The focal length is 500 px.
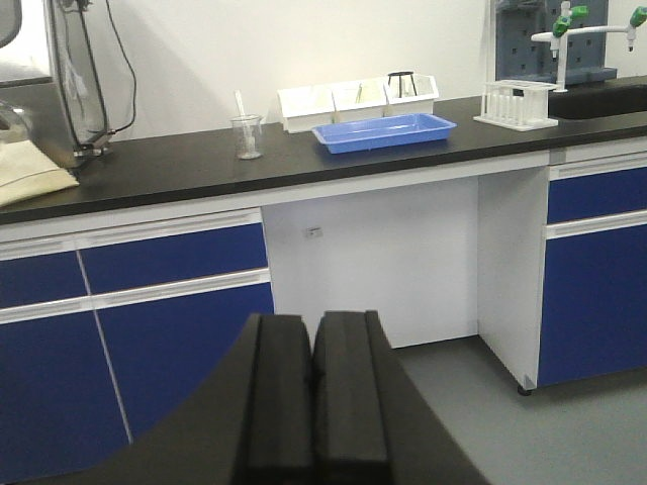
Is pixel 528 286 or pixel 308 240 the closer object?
pixel 528 286

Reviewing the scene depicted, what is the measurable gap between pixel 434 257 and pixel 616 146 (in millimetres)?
601

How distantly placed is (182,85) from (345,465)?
172.6cm

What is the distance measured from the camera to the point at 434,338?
1.664 metres

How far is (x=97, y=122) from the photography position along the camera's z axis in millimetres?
1486

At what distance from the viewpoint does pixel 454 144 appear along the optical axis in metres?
1.135

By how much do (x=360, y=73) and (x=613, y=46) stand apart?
921 millimetres

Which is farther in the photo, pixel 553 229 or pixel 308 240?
pixel 308 240

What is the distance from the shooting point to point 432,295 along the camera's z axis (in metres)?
1.611

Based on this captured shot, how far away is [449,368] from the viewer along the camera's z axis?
156.4 cm

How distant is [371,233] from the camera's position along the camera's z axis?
1.519 metres

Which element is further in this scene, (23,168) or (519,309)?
(519,309)

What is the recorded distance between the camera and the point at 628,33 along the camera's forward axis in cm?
146.9

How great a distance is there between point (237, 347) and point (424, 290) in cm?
156.7

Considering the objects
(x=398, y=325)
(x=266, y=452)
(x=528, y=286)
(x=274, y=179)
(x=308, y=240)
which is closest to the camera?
(x=266, y=452)

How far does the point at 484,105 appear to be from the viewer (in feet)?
4.399

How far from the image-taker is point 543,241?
1.206 m

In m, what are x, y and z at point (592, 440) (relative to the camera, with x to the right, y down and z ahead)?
(0.708, 0.548, 1.255)

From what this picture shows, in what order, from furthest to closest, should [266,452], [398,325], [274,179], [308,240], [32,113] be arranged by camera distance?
[398,325] → [308,240] → [32,113] → [274,179] → [266,452]

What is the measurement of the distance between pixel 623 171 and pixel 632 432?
0.662m

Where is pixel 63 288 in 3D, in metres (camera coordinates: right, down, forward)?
(-0.528, 0.144, 1.079)

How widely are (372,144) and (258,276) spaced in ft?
1.325

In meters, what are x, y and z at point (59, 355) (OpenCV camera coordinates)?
(-0.555, 0.298, 1.118)
